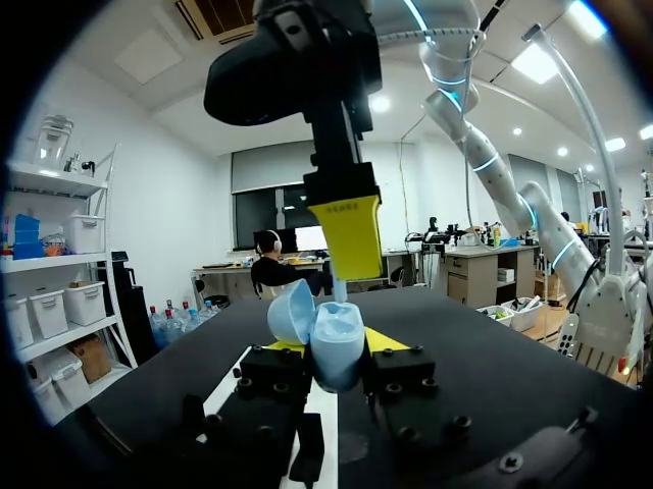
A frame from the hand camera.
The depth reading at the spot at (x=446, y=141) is 8.9 ft.
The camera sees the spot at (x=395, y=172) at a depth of 9.7 ft.
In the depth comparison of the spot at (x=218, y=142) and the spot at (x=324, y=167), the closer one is the spot at (x=324, y=167).
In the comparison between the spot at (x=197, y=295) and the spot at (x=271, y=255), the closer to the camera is the spot at (x=271, y=255).
